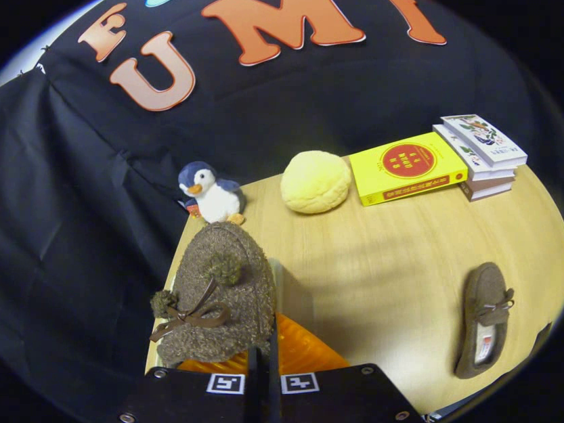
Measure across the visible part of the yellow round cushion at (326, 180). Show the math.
Actual span ~ 16.3 cm
Edges: (280, 186), (353, 177)
Span in pixels = sqrt((353 - 280)**2 + (186 - 177)**2) = 74 px
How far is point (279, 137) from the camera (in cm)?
65.1
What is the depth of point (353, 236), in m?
0.432
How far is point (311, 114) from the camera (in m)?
0.557
